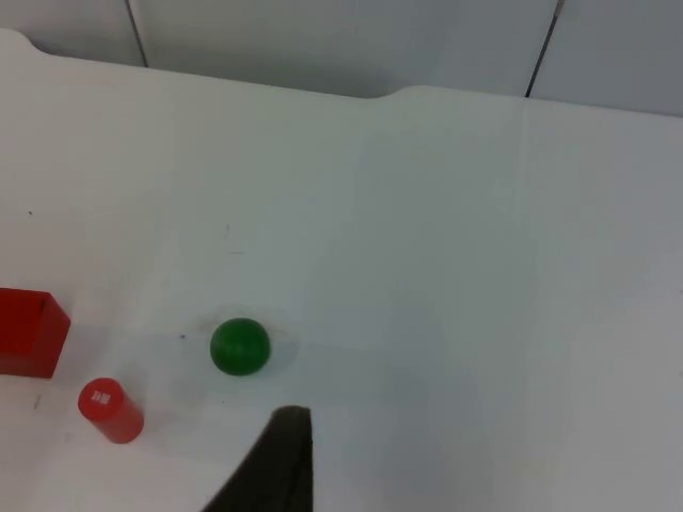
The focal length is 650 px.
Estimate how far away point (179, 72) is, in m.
0.71
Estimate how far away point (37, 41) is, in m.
0.70
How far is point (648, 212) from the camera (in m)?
0.59
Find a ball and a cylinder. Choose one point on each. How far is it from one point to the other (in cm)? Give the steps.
Ball: at (240, 347), depth ≈ 47.6 cm
Cylinder: at (110, 411), depth ≈ 42.4 cm
Gap across the image ≈ 8.3 cm
Depth gap = 47.6 - 42.4 = 5.2 cm
Distance = sqrt(gap across the image^2 + depth gap^2) = sqrt(8.3^2 + 5.2^2) = 9.8 cm
